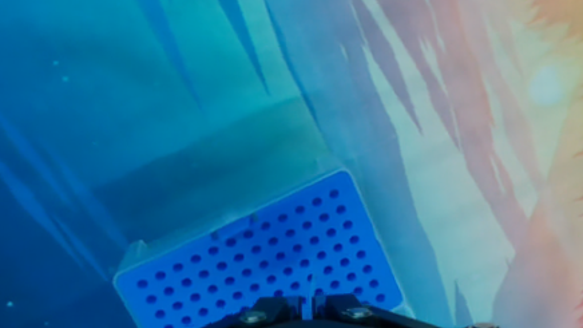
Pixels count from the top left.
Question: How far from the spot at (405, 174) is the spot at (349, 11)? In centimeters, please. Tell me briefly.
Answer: Straight line: 9.3 cm.

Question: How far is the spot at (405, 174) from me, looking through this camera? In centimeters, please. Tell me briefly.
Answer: 32.6 cm or so.

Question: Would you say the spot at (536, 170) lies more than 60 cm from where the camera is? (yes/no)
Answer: no

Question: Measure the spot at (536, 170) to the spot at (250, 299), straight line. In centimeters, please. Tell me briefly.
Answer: They're about 17.3 cm apart.

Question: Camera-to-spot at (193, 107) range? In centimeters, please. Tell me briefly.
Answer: 30.3 cm.

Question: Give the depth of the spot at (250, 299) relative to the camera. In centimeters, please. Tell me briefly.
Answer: About 30.1 cm from the camera.

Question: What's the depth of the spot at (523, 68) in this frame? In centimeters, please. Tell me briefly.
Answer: Estimated at 31.7 cm.

